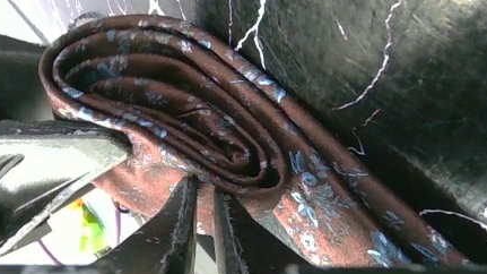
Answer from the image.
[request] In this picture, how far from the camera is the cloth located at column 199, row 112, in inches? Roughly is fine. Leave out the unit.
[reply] 6
